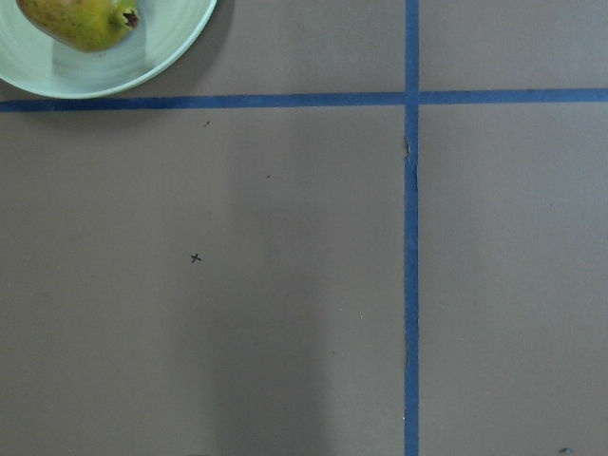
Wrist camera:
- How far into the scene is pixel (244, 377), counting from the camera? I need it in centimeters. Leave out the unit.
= 33.9
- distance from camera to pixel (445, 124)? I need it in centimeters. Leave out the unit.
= 33.6
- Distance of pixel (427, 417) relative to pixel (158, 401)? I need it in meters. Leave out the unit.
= 0.207
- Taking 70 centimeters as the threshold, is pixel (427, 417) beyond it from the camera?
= no
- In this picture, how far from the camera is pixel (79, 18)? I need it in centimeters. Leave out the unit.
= 29.7
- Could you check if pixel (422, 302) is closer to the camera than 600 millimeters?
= yes
